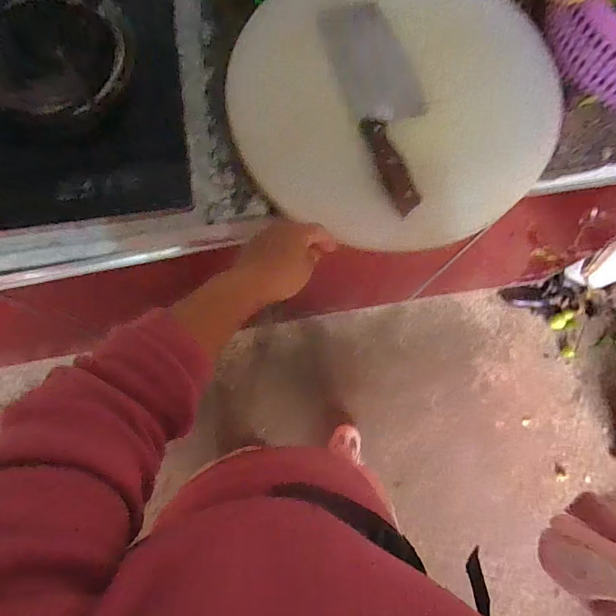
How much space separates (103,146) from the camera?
56.2 cm

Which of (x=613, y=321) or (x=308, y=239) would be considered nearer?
(x=308, y=239)

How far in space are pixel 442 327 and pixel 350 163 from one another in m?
0.856

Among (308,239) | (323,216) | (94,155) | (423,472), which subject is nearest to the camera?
(308,239)

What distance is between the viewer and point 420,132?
0.498 m

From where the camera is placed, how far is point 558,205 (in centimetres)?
122.7

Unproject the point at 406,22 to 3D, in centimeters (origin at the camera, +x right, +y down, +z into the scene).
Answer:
(11.5, -33.5, 51.8)

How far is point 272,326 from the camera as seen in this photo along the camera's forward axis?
1190mm

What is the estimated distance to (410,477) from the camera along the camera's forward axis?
3.624 ft

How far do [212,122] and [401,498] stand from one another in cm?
102.1

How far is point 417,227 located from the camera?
0.481 metres

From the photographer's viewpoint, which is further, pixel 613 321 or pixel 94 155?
pixel 613 321

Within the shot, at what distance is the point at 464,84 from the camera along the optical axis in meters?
0.514

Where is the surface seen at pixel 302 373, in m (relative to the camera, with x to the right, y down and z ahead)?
(-0.020, 0.205, 1.209)

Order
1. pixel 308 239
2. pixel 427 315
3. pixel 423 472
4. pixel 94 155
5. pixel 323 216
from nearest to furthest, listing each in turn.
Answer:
pixel 308 239 → pixel 323 216 → pixel 94 155 → pixel 423 472 → pixel 427 315

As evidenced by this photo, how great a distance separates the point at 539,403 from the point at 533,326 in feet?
0.755

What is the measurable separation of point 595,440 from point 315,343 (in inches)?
33.37

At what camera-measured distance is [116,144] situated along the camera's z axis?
574 millimetres

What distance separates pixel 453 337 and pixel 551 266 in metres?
0.370

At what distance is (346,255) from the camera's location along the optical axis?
120.0cm

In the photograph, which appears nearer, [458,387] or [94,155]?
[94,155]

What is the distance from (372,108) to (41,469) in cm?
47.8

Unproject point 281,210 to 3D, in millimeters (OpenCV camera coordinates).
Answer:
(-34, -114, 495)
